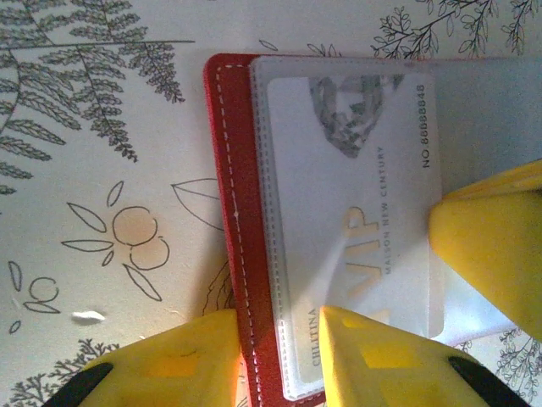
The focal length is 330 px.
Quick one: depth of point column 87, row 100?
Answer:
7.8 cm.
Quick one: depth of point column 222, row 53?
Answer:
8.6 cm.
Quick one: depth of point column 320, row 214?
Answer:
9.1 cm.
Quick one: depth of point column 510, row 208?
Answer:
7.5 cm.
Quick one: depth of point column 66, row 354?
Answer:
7.9 cm.
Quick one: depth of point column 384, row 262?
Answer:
10.1 cm.
